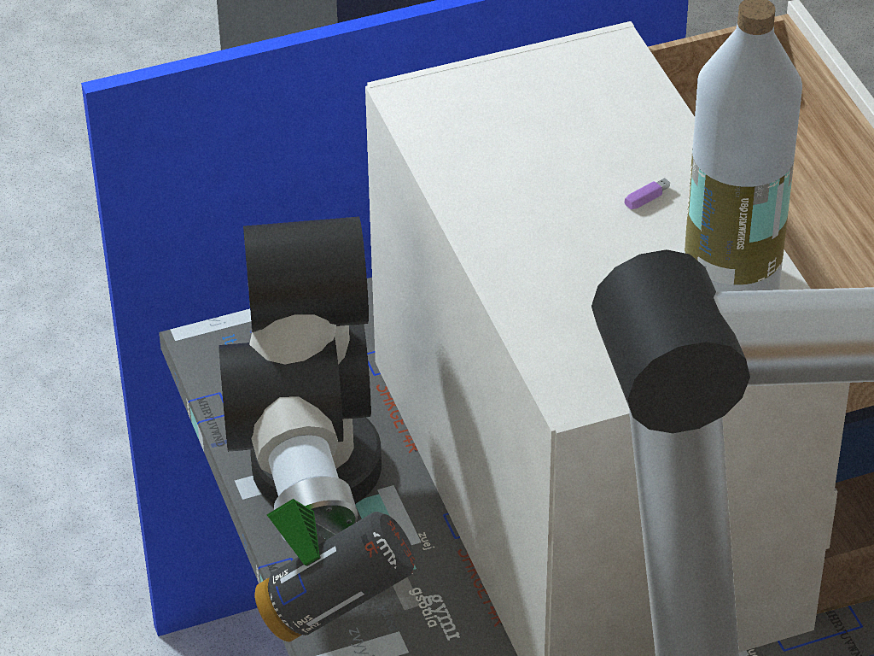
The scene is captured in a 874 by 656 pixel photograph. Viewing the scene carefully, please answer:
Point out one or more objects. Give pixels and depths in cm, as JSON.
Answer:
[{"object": "bottle", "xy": [743, 155], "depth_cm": 219.4}]

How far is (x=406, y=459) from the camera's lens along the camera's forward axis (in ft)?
8.96

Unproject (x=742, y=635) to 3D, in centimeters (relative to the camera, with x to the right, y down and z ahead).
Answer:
(29.6, 29.8, 252.5)

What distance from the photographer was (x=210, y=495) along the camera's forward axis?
338.8cm

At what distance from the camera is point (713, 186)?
87.79 inches

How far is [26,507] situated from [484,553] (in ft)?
4.28

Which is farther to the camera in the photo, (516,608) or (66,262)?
(66,262)

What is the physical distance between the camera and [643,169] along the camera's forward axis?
2.47 m

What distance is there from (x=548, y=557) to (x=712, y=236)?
32.8cm

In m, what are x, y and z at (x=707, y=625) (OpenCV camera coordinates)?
(0.227, 0.249, 2.179)

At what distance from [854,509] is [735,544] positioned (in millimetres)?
281

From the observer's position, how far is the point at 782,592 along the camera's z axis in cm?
250.0

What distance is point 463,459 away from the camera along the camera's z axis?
2.56 metres

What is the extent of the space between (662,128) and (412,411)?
423 mm

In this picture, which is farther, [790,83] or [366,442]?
[366,442]

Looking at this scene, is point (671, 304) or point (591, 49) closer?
point (671, 304)

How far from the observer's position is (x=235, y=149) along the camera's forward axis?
3.01 m

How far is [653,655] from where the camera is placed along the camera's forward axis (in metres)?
2.50
